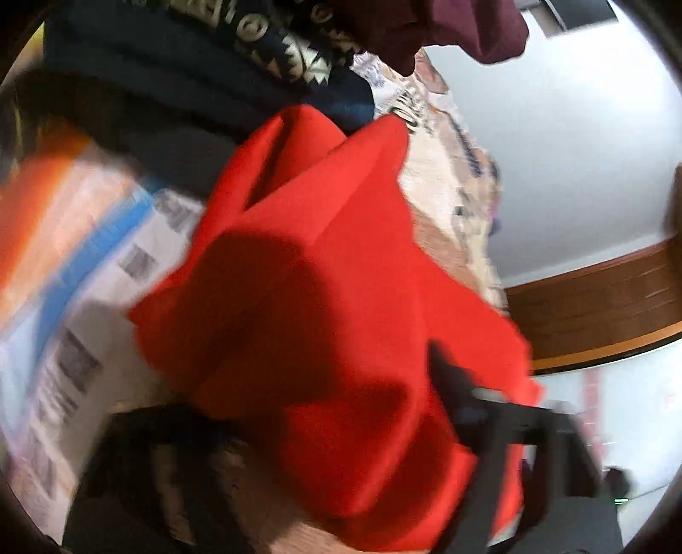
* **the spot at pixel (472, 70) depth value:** 83.0cm.
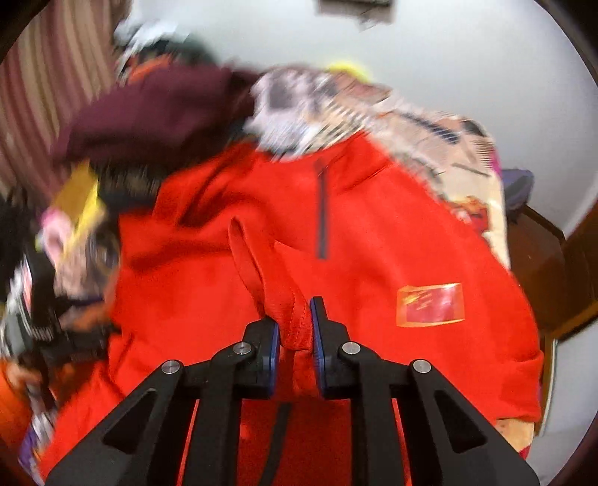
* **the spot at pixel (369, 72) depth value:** 96.1cm.
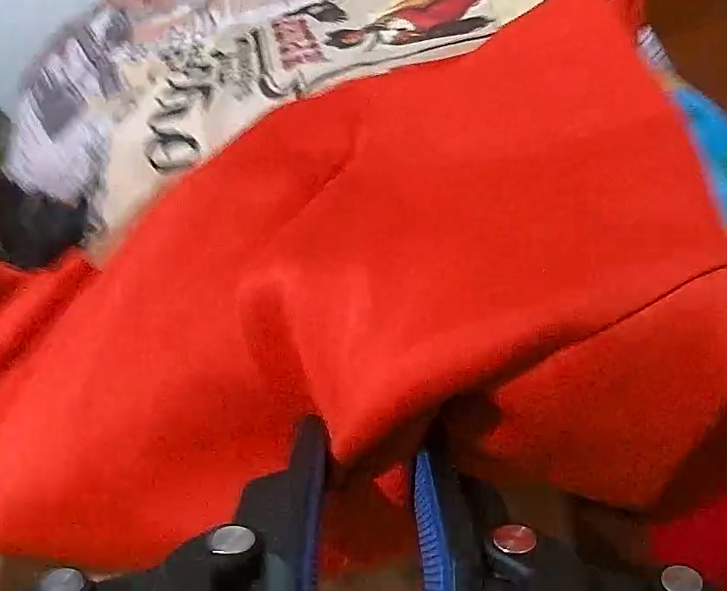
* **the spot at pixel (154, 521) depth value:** 15.2cm.
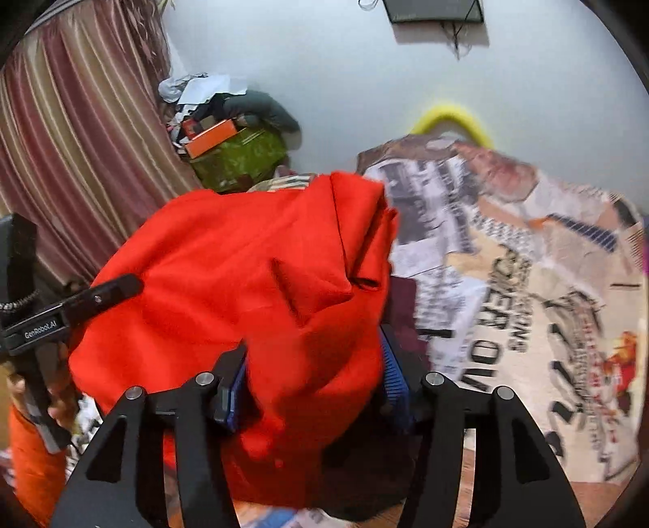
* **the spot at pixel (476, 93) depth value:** 71.7cm.
